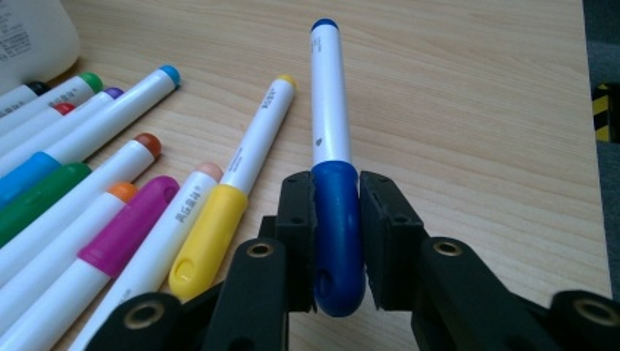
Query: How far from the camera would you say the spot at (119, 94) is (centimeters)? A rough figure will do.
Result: The camera is 19 centimeters from the spot at (119, 94).
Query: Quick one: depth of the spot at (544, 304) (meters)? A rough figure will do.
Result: About 0.12 meters from the camera.
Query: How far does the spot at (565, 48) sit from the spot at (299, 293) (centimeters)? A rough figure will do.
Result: approx 26 centimeters
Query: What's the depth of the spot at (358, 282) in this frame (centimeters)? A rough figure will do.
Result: Estimated at 9 centimeters.
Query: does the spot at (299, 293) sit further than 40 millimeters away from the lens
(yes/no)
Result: Yes.
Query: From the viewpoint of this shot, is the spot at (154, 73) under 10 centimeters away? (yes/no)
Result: No.
